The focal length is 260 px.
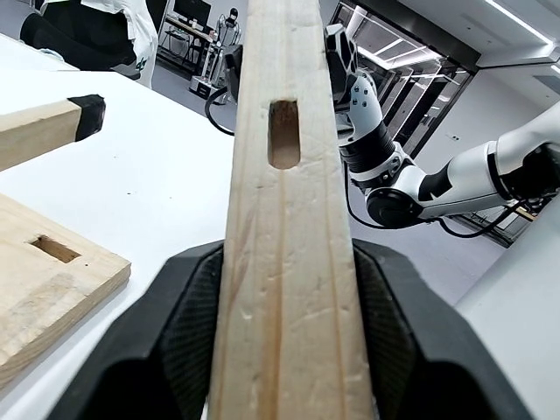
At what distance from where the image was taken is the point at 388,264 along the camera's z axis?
6.8 centimetres

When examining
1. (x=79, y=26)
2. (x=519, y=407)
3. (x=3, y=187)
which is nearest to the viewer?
(x=519, y=407)

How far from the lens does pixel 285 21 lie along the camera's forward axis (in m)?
0.129

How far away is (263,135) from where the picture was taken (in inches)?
3.81

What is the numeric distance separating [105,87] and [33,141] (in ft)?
2.001

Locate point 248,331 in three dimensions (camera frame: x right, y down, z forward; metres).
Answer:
(-0.010, 0.027, 0.070)

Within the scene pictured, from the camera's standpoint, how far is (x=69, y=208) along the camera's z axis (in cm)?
28.6

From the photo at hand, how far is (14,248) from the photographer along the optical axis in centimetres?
20.2

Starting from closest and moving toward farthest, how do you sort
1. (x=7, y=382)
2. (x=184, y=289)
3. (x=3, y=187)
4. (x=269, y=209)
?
1. (x=184, y=289)
2. (x=269, y=209)
3. (x=7, y=382)
4. (x=3, y=187)

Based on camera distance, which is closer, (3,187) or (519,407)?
(519,407)

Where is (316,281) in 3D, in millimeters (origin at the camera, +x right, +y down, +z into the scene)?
(9, 15, 74)

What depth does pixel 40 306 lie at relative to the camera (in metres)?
0.180

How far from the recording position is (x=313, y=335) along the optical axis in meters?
0.068

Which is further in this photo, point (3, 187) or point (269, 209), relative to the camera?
point (3, 187)

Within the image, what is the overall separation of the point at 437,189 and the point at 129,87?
0.738 m

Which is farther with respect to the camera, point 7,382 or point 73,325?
point 73,325

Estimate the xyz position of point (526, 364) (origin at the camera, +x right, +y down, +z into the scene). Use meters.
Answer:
(0.164, 0.093, 0.179)

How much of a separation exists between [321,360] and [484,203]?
0.322 metres

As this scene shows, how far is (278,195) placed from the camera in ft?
0.284

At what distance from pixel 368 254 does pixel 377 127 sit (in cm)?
29.2

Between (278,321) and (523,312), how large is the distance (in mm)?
222

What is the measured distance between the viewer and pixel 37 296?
0.184 m

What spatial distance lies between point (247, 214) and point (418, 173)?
34.1 centimetres
